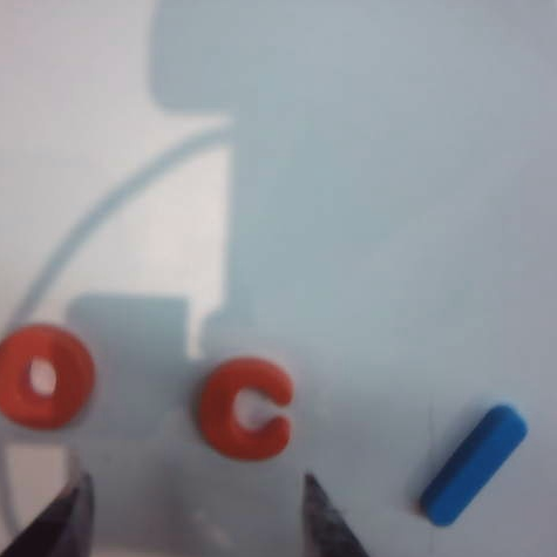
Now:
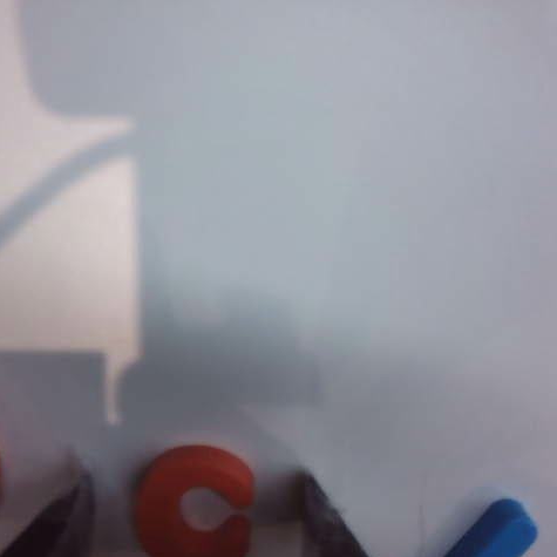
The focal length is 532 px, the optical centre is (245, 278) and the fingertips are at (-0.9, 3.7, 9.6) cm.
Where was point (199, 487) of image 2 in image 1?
[249, 387]
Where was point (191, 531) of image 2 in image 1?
[241, 429]
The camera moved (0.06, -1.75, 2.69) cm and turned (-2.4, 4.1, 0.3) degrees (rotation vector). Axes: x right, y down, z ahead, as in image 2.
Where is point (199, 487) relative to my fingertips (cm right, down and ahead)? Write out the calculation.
Same point in image 1: (249, 387)
Lens distortion: small
Corrected for the turn = (249, 387) rotated by (2.4, -4.1, -0.3) degrees = (212, 364)
Shift in y = 364 - 487 = -123 px
Pixels from centre = 364 - 278 = 86 px
Depth = (focal length * move down - pixels from centre * move ahead) / shift = (532 * (-1.75) - 86 * 2.69) / (-123) = (-931 - 231.34) / (-123) = -1162.34 / (-123) = 9.4 cm
Right of the camera = (x - centre x) * depth / focal length = (199 - 245) * 9.4 / 532 = -0.8 cm
Down from the camera = (y - centre y) * depth / focal length = (487 - 278) * 9.4 / 532 = 3.7 cm
Offset = (right, down, depth) - fingertips = (-0.8, 3.7, 9.4) - (-0.9, 3.7, 9.6) = (0.1, 0.0, -0.2) cm
Would the fingertips close on that exact spot? yes
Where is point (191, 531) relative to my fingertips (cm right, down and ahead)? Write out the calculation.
Same point in image 1: (241, 429)
Lens distortion: small
Corrected for the turn = (241, 429) rotated by (2.4, -4.1, -0.3) degrees = (204, 406)
Shift in y = 406 - 531 = -125 px
Pixels from centre = 406 - 278 = 128 px
Depth = (focal length * move down - pixels from centre * move ahead) / shift = (532 * (-1.75) - 128 * 2.69) / (-125) = (-931 - 344.32) / (-125) = -1275.32 / (-125) = 10.2 cm
Right of the camera = (x - centre x) * depth / focal length = (191 - 245) * 10.2 / 532 = -1.0 cm
Down from the camera = (y - centre y) * depth / focal length = (531 - 278) * 10.2 / 532 = 4.9 cm
Offset = (right, down, depth) - fingertips = (-1.0, 4.9, 10.2) - (-0.9, 3.7, 9.6) = (-0.1, 1.2, 0.6) cm
Would the fingertips close on that exact spot? maybe
